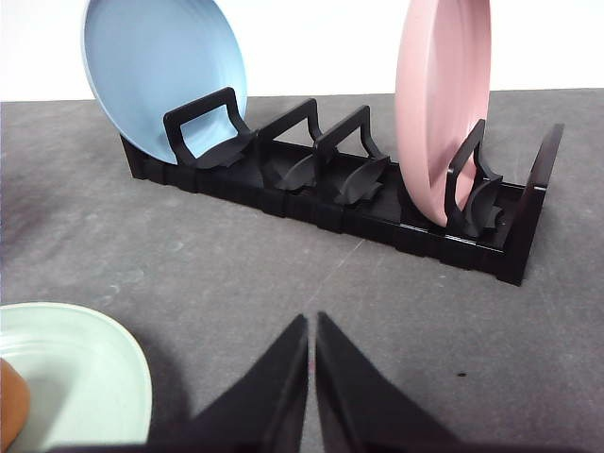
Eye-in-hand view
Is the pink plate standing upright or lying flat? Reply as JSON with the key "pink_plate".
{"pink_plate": "upright"}
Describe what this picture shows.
A black rack on a dark grey surface holds a blue plate and a pink plate, with a pale green plate carrying a rounded orange-brown item in the near left corner and dark gripper fingers at the bottom edge.
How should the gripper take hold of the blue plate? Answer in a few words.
Pinch its rim and lift straight up.
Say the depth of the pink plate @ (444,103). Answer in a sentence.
It's roughly 36.2cm from the lens.
